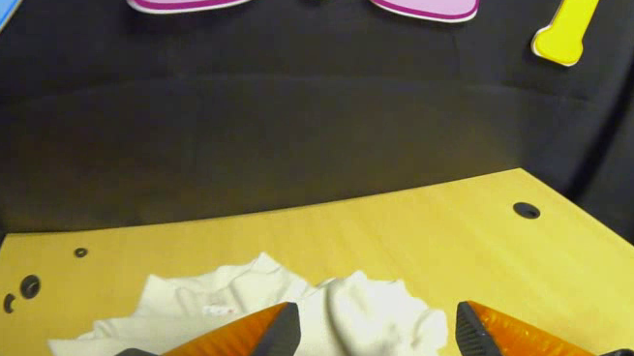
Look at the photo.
measured depth of the sleeve near (383, 321) = 300 millimeters
the spot at pixel (418, 274) depth value = 365 millimeters
foreground pick, the spot at pixel (250, 326) vs the spot at pixel (389, 168) = The spot at pixel (250, 326)
the spot at pixel (212, 177) depth = 379 millimeters
depth of the spot at pixel (356, 182) = 452 millimeters
the spot at pixel (528, 42) camera range = 331 millimeters
the spot at pixel (503, 47) z-depth = 331 millimeters
